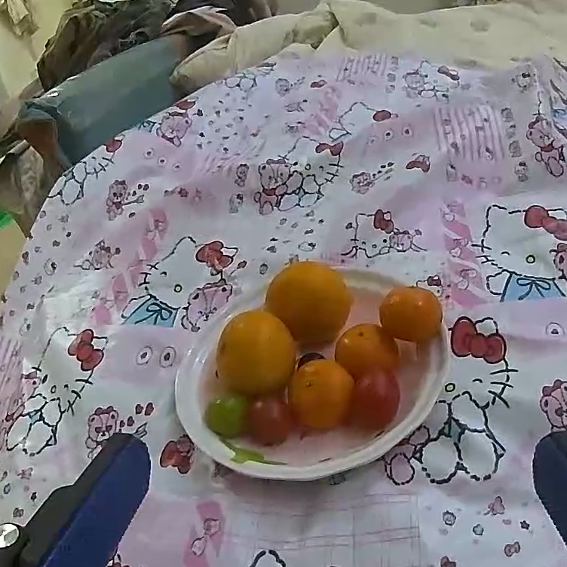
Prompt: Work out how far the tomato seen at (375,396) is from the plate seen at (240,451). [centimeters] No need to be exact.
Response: They're about 9 centimeters apart.

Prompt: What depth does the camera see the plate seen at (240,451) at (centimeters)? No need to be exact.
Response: Somewhere near 29 centimeters.

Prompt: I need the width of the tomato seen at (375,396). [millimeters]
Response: Around 30 millimeters, I'd say.

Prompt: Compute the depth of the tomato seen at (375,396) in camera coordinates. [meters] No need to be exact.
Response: 0.29 meters.

